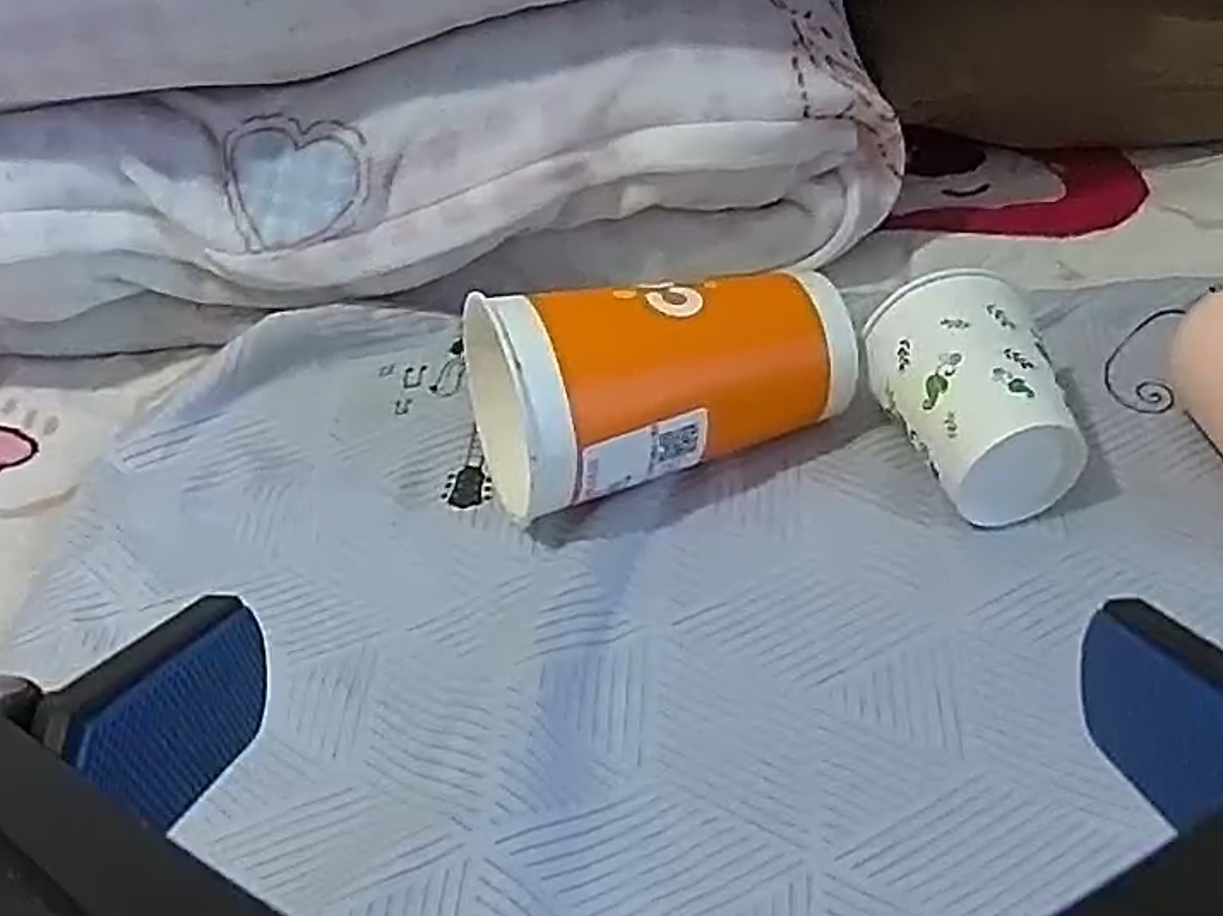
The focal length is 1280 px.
**Which side edge of the image does the small white cup at (973,391) manage to be nearer to than the orange cup at (662,391), left or right?**
right

**Suppose the picture is spun 180°: on which side of the orange cup at (662,391) does the small white cup at (973,391) land, left or right?**
left

